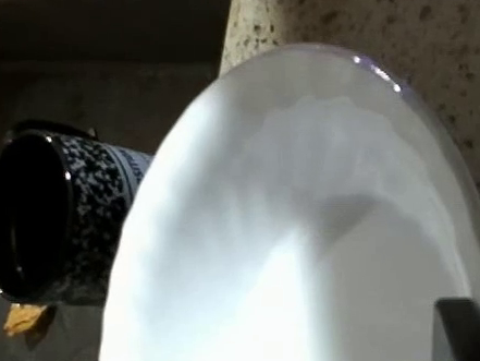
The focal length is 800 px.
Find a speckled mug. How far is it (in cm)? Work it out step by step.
Position in the image: (64, 177)
Opposite edges: (25, 303), (81, 132)
Apparent size = sqrt((81 - 25)^2 + (303 - 132)^2) = 180 px
Actual size ≈ 8.7 cm
Distance from the camera = focal length * actual size / apparent size = 800 * 8.7 / 180 = 38.7 cm
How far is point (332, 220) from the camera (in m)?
0.243
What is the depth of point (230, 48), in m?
0.309
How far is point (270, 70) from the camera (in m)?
0.224
